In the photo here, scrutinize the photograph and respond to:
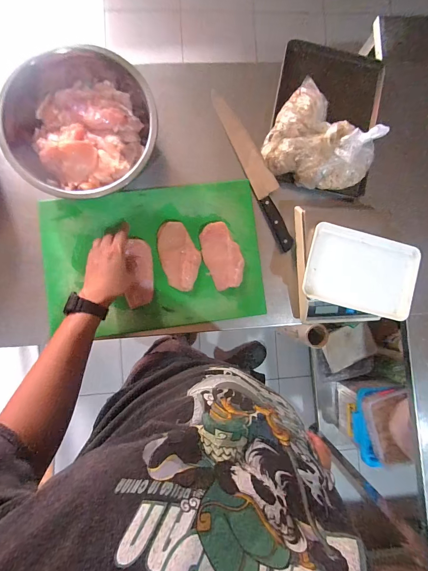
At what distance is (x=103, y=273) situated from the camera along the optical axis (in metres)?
0.50

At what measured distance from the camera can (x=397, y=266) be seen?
1.860ft

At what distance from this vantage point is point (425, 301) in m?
0.71

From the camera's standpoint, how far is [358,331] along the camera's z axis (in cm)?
122.2

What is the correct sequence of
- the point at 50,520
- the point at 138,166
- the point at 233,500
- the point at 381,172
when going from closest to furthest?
the point at 50,520 → the point at 233,500 → the point at 138,166 → the point at 381,172

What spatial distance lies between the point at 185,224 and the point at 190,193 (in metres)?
0.07

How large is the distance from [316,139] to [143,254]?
41.5 centimetres

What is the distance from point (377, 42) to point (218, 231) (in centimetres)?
70.2

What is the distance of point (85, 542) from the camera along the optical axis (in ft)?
0.57

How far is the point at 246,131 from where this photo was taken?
2.056ft

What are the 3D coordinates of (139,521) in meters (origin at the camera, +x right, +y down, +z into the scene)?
(-0.050, 0.158, 0.192)

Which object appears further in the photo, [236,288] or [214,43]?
[214,43]

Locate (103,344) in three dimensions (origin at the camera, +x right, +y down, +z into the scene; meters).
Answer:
(-0.520, 0.276, 1.347)

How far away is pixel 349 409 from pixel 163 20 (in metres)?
2.07

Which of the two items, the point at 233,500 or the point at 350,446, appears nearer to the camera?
the point at 233,500

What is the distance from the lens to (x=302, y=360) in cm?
142.1

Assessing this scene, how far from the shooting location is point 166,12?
1.47 m

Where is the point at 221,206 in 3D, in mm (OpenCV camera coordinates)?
(17, -170, 615)

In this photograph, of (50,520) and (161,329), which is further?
(161,329)

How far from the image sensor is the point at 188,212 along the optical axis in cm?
63.1

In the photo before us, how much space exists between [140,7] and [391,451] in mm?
2282

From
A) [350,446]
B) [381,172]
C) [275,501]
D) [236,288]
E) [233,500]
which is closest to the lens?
[233,500]

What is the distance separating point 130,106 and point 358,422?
127.0cm
